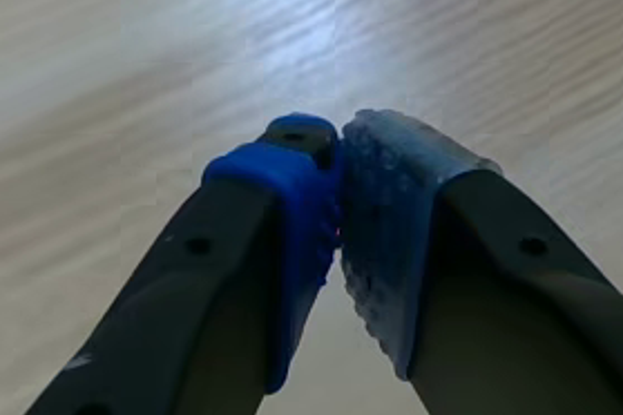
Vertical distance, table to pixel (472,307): 14.1 cm
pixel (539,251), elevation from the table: 14.6 cm
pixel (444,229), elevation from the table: 13.8 cm
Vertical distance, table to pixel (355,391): 0.0 cm
